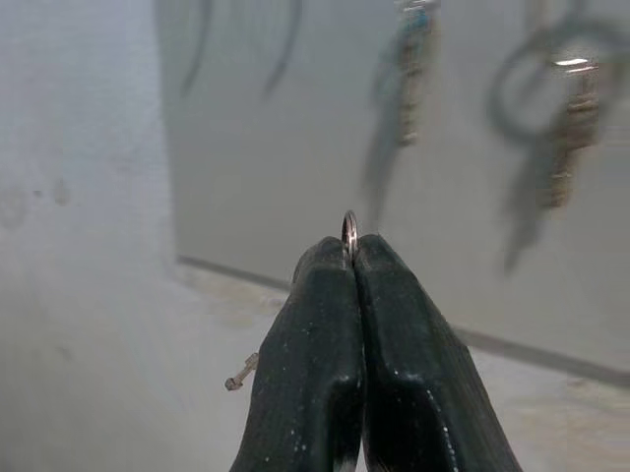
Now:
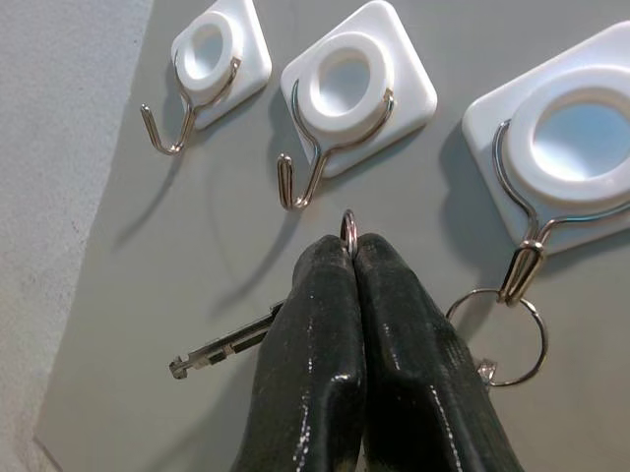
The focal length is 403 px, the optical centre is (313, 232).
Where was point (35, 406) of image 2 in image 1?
[175, 236]
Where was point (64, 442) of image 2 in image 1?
[205, 243]
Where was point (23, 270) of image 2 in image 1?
[124, 158]
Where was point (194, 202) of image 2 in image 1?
[231, 31]
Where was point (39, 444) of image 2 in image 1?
[189, 256]
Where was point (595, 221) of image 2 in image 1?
out of view
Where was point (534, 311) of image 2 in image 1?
out of view
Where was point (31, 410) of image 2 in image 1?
[173, 241]
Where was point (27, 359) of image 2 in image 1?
[154, 213]
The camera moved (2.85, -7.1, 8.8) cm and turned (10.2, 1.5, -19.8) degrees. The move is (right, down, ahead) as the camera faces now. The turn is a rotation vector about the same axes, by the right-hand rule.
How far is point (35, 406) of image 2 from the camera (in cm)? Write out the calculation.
In image 1: (175, 236)
Lens distortion: small
Corrected for the turn = (175, 236) rotated by (-10.2, -1.5, 19.8) degrees = (157, 257)
Shift in y = 257 - 406 = -149 px
Pixels from centre = 257 - 232 = 25 px
Depth = (focal length * move down - pixels from centre * move ahead) / shift = (403 * (-7.1) - 25 * 8.8) / (-149) = (-2861.3 - 220) / (-149) = -3081.3 / (-149) = 20.7 cm
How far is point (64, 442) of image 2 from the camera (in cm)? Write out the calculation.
In image 1: (205, 243)
Lens distortion: small
Corrected for the turn = (205, 243) rotated by (-10.2, -1.5, 19.8) degrees = (183, 275)
Shift in y = 275 - 442 = -167 px
Pixels from centre = 275 - 232 = 43 px
Depth = (focal length * move down - pixels from centre * move ahead) / shift = (403 * (-7.1) - 43 * 8.8) / (-167) = (-2861.3 - 378.4) / (-167) = -3239.7 / (-167) = 19.4 cm
